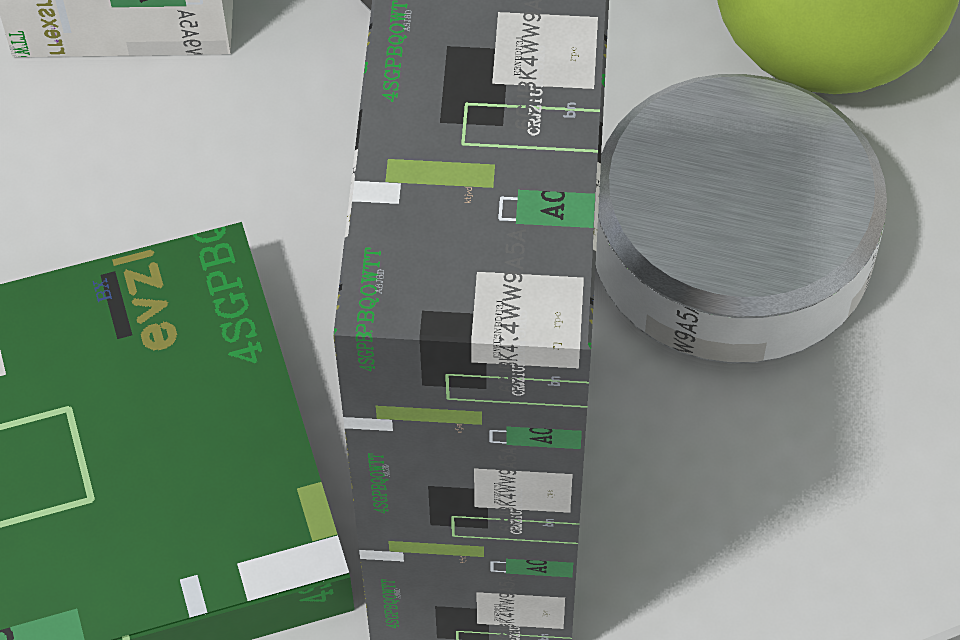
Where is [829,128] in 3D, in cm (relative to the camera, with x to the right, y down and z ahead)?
(10.3, -5.6, 69.3)

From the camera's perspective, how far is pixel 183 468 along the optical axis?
2.134 feet

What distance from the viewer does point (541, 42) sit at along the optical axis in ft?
1.779

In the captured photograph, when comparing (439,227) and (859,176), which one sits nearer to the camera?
(439,227)

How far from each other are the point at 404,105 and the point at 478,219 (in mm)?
35

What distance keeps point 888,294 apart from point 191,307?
0.207 m

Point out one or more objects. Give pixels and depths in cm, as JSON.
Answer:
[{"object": "can", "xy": [738, 217], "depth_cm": 67.7}]

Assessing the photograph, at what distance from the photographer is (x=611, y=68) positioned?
748 mm

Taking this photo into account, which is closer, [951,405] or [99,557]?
[99,557]

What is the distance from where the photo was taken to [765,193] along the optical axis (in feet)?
2.235

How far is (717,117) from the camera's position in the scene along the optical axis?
0.695 metres

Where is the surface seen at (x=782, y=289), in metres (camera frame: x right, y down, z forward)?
(0.085, -0.009, 0.665)

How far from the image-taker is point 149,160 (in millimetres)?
731

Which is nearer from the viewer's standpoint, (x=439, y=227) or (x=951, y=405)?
(x=439, y=227)

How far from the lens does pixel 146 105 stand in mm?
742

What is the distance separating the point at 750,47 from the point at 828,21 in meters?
0.031

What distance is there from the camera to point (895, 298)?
2.309 ft

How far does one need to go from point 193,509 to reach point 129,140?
144mm
